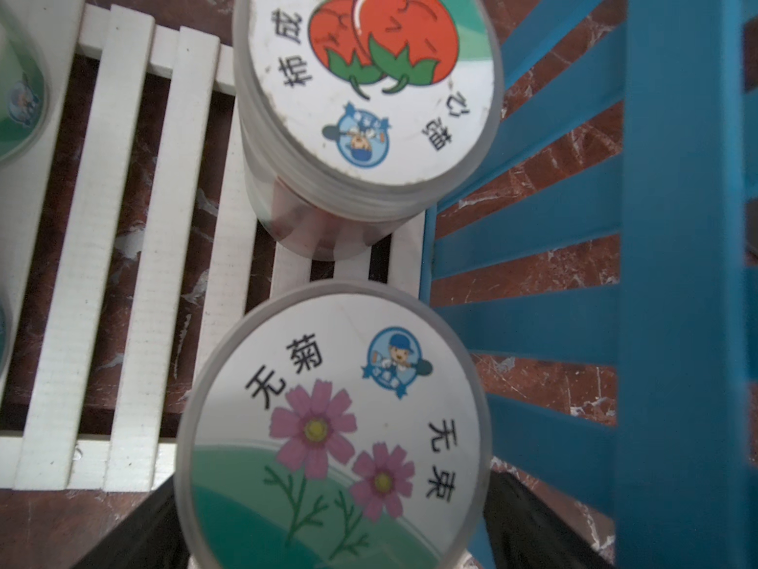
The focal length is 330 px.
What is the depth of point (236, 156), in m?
0.169
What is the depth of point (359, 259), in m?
0.181
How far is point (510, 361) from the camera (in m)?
0.221
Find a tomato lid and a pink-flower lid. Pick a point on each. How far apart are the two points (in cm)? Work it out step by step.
Tomato lid: at (378, 76), depth: about 9.5 cm
Pink-flower lid: at (336, 433), depth: about 8.3 cm
Gap in the image plane: about 9.2 cm
Depth gap = 9.5 - 8.3 = 1.2 cm
Distance = sqrt(gap in the image plane^2 + depth gap^2) = sqrt(9.2^2 + 1.2^2) = 9.3 cm
